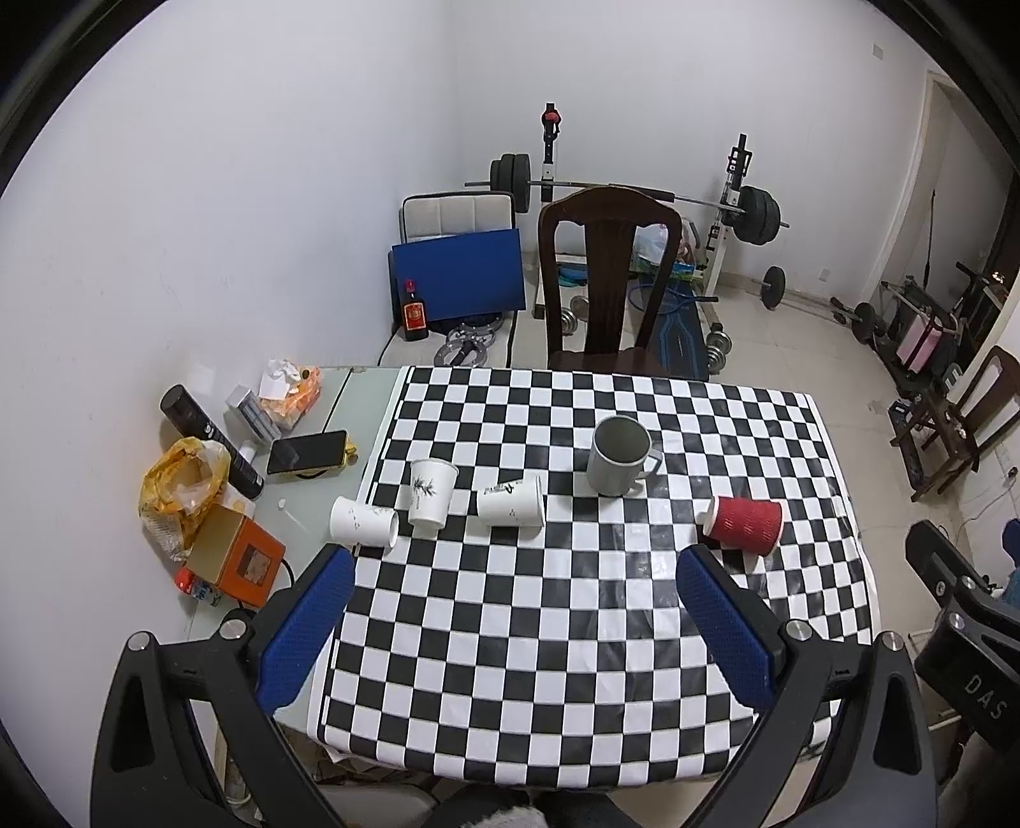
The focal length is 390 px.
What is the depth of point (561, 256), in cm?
226.1
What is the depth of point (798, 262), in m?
2.019
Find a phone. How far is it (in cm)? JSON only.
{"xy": [313, 452], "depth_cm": 63.4}
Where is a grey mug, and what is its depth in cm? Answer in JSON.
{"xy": [621, 444], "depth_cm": 57.8}
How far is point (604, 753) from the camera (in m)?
0.361
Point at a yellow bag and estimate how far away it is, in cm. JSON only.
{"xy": [182, 487], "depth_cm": 40.6}
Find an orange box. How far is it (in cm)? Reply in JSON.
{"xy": [235, 553], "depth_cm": 42.8}
